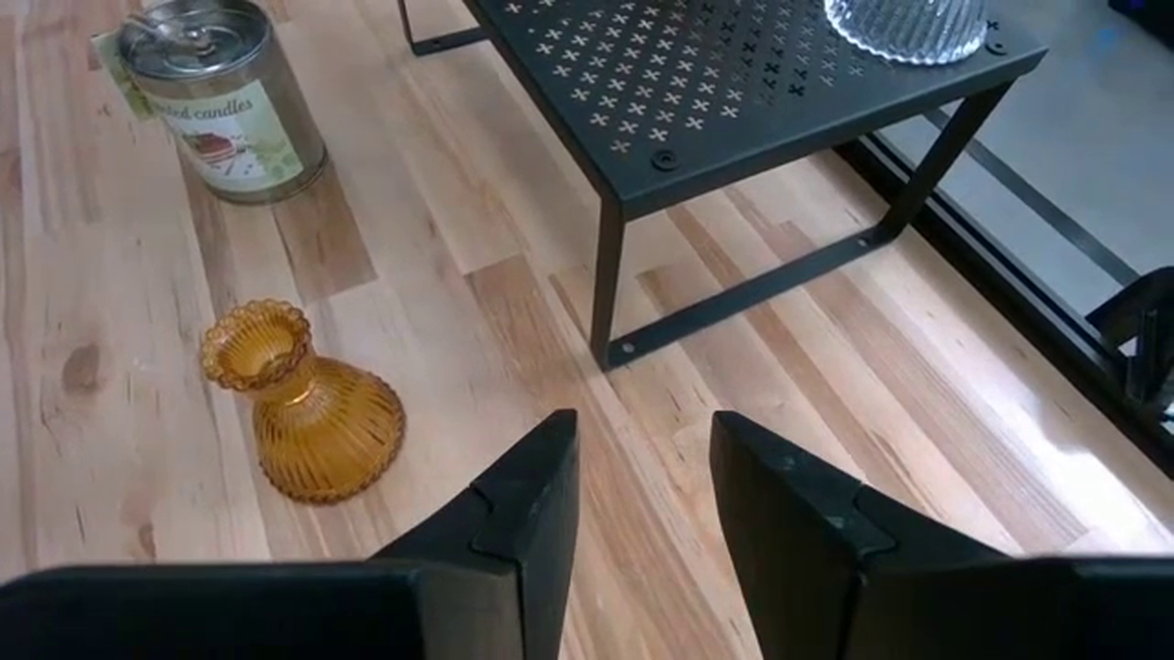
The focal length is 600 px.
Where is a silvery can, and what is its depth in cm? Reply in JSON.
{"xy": [202, 55], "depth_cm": 30.4}
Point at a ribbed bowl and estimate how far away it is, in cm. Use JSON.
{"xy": [910, 30], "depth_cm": 24.6}
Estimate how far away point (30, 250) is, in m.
0.339
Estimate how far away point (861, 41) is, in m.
0.249
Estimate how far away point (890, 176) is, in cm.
38.2
